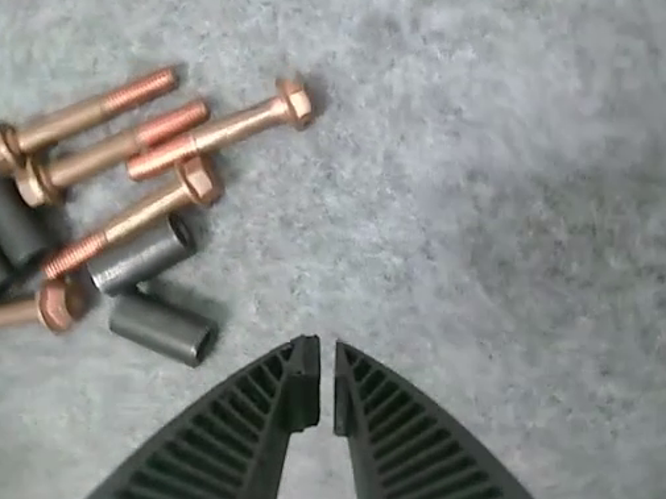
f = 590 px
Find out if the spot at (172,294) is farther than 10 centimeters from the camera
Yep
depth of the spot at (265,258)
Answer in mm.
224 millimeters
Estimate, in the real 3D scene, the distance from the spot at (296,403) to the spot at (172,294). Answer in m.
0.124 meters
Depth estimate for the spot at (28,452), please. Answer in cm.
23.0 centimeters
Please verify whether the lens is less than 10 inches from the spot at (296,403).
Yep
